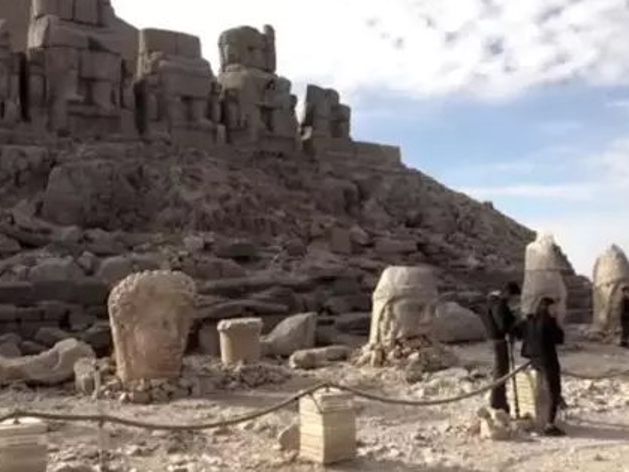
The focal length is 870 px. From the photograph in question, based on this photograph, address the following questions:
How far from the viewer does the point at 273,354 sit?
558 inches

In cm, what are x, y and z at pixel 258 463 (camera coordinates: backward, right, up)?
(-691, -45, -181)

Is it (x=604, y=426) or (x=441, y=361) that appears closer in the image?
(x=604, y=426)

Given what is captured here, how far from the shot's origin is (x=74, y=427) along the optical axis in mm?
8689

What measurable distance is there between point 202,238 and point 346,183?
8.67 m

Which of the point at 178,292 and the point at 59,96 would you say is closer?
the point at 178,292

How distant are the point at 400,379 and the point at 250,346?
7.65ft

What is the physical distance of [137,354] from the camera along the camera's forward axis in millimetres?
10525

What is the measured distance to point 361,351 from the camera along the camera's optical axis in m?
13.1

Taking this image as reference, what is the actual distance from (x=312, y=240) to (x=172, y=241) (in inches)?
170

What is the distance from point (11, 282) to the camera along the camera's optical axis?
1414 centimetres

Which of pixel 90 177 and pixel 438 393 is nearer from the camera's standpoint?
pixel 438 393

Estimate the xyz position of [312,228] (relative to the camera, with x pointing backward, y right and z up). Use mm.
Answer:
(-21688, -55, 187)

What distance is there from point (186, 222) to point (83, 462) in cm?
1338

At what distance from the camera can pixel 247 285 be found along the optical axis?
16.5 metres

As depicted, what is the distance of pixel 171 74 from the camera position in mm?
24420

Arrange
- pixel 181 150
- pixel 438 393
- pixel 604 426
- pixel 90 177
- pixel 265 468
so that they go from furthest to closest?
pixel 181 150 → pixel 90 177 → pixel 438 393 → pixel 604 426 → pixel 265 468

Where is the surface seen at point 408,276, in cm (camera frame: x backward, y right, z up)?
(-1267, 137, -59)

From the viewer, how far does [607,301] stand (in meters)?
16.8

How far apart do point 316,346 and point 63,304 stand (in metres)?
4.30

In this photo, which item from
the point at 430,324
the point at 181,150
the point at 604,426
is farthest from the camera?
the point at 181,150

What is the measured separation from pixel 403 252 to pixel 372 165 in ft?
23.5

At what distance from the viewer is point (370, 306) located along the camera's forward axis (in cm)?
1785
